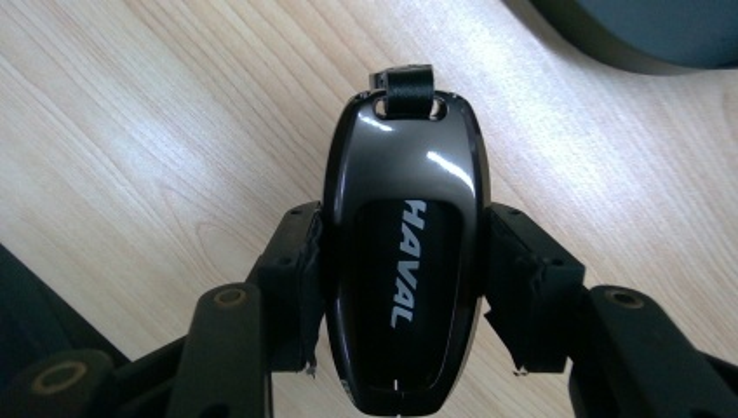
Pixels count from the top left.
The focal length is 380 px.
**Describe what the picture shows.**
A glossy black Haval key fob is held between two dark gripper fingers above a light wood-grain surface.

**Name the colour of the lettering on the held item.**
Silvery white

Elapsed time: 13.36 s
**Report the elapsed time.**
13.36 s

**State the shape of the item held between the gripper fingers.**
It is an elongated, rounded oval.

**Check: the glossy black car key fob @ (402, 253) nearer than 6 cm to camera?**
nope

**Give me the range from the camera to the point at (347, 176). (in cm)**
9 cm or so.

